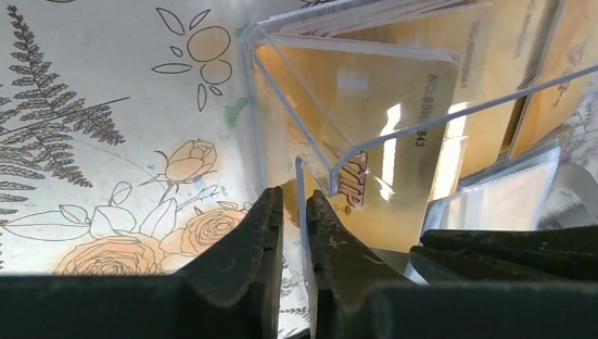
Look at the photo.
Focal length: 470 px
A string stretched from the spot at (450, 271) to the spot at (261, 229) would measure 0.060 meters.
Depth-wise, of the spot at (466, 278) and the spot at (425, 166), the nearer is the spot at (466, 278).
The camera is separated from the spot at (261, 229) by 0.105 meters.
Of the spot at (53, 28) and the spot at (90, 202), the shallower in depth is the spot at (53, 28).
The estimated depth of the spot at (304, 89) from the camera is 0.131 meters.
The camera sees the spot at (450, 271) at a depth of 0.132 meters.
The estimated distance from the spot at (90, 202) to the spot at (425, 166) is 0.110 meters.
